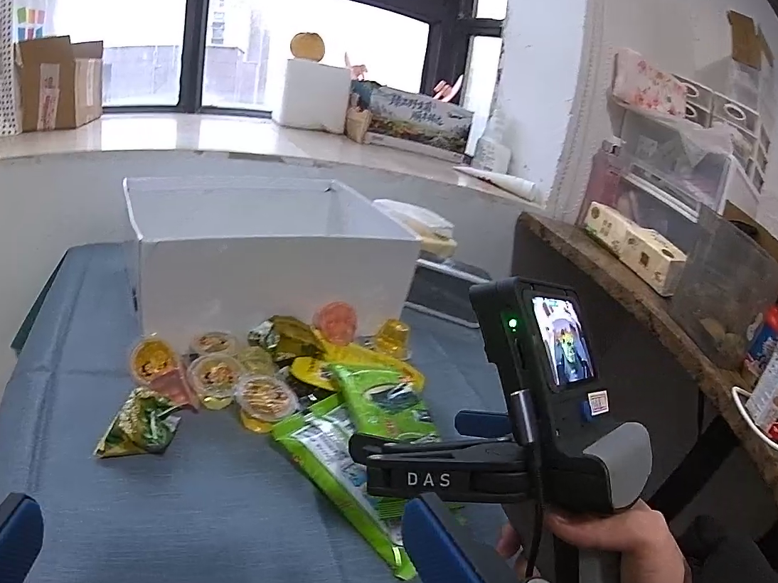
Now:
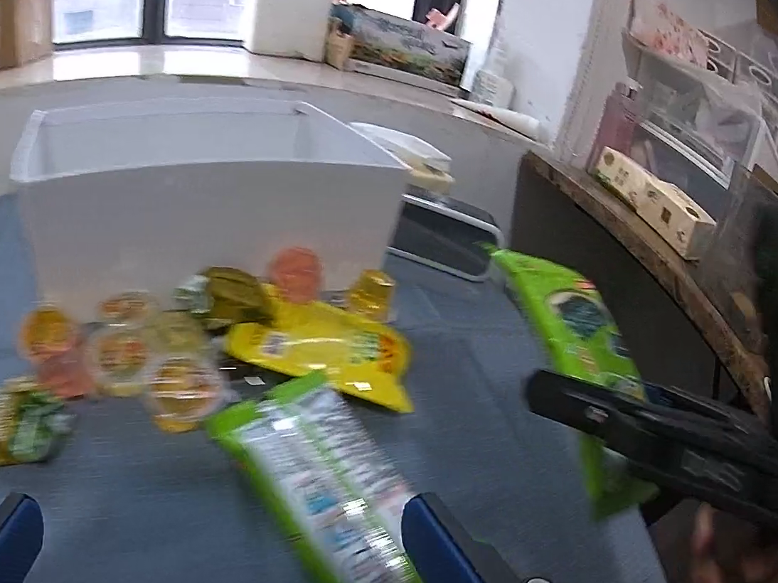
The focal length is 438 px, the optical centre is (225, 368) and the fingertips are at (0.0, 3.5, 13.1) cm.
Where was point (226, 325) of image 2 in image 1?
[290, 358]
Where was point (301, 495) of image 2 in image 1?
[347, 473]
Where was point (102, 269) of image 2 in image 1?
[194, 313]
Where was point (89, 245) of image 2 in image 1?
[188, 294]
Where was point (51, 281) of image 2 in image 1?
[152, 319]
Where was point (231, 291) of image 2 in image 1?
[293, 333]
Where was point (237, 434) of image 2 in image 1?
[297, 435]
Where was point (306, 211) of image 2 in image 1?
[345, 275]
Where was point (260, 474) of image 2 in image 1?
[316, 462]
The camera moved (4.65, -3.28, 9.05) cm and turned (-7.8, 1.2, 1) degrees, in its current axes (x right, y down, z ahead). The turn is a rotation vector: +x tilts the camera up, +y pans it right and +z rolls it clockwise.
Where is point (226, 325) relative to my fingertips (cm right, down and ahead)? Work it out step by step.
Same point in image 1: (290, 358)
Lens distortion: small
Corrected for the turn = (290, 358) rotated by (7.8, -1.2, -1) degrees = (281, 297)
Disparity in x = 281 - 226 = 55 px
Pixels from centre = 281 - 225 = 56 px
Depth = (focal length × move right - pixels from centre × move ahead) / disparity = (438 × 4.65 - 56 × 9.05) / 55 = (2036.7 - 506.8) / 55 = 1529.9 / 55 = 27.8 cm
Right of the camera = (x - centre x) × depth / focal length = (226 - 225) × 27.8 / 438 = 0.1 cm
Down from the camera = (y - centre y) × depth / focal length = (325 - 368) × 27.8 / 438 = -2.7 cm
Offset = (right, down, depth) - fingertips = (0.1, -2.7, 27.8) - (0.0, 3.5, 13.1) = (0.1, -6.2, 14.7) cm
Is that point where the fingertips would close? no
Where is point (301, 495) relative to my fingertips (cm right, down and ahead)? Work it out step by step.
Same point in image 1: (347, 473)
Lens distortion: small
Corrected for the turn = (347, 473) rotated by (7.8, -1.2, -1) degrees = (336, 409)
Disparity in y = 409 - 495 = -86 px
Pixels from centre = 409 - 368 = 41 px
Depth = (focal length × move down - pixels from centre × move ahead) / disparity = (438 × (-3.28) - 41 × 9.05) / (-86) = (-1436.64 - 371.05) / (-86) = -1807.69 / (-86) = 21.0 cm
Right of the camera ≈ 3.8 cm
Down from the camera ≈ 6.3 cm
Offset = (right, down, depth) - fingertips = (3.8, 6.3, 21.0) - (0.0, 3.5, 13.1) = (3.8, 2.8, 7.9) cm
Is that point where the fingertips would close? no
